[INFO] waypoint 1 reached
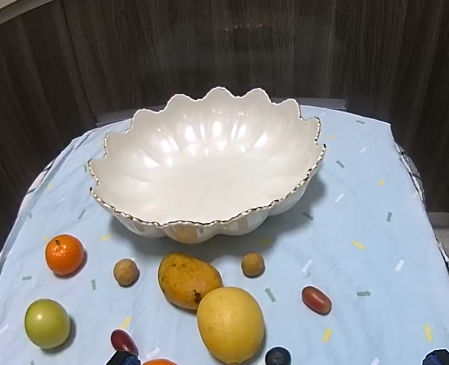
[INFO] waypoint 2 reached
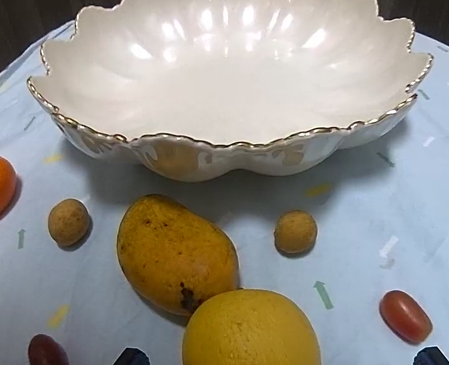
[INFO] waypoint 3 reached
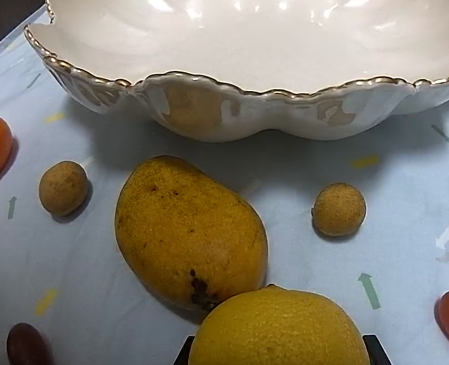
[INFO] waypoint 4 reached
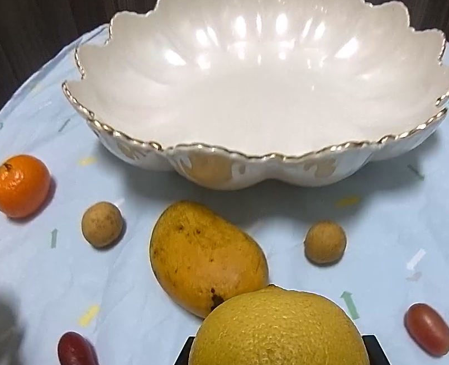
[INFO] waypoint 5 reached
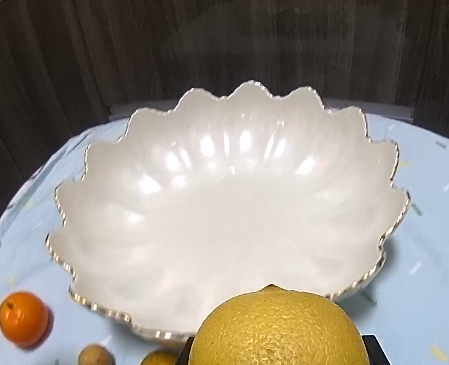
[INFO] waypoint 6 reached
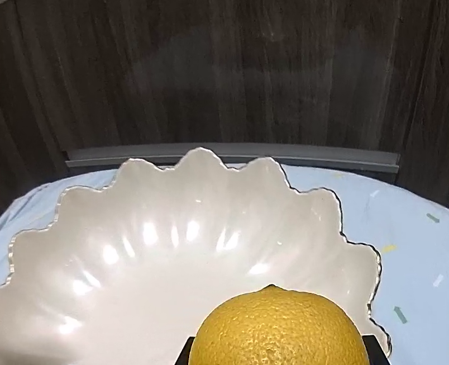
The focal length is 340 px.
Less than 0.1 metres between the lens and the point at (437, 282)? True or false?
False
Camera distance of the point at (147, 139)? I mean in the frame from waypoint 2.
0.140 metres
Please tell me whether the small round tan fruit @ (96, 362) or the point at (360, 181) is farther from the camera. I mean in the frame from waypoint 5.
The point at (360, 181)
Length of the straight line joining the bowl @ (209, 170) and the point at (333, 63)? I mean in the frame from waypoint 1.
0.384 metres
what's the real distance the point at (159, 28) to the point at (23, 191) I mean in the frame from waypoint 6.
0.491 metres
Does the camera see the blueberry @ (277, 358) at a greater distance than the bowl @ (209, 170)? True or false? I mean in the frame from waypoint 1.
False
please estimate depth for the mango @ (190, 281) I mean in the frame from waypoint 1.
0.292 metres
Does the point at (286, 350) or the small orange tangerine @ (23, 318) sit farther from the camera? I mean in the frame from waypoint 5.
The small orange tangerine @ (23, 318)
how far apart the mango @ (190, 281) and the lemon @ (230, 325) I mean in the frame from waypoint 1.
0.065 metres
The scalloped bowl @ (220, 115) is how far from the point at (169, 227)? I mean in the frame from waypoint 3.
0.043 metres
